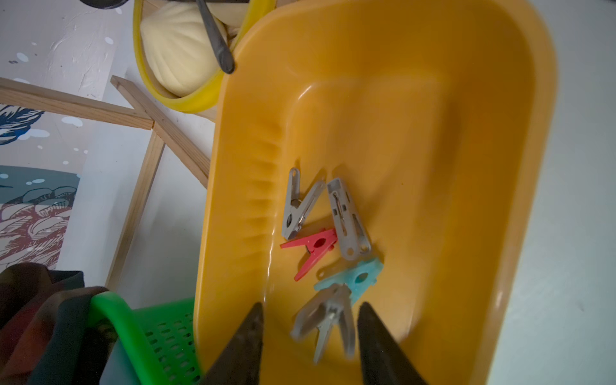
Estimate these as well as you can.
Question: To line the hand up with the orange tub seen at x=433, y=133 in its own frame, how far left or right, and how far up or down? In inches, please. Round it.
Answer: right 3 inches, then up 2 inches

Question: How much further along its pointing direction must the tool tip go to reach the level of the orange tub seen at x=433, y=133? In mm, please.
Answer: 79 millimetres

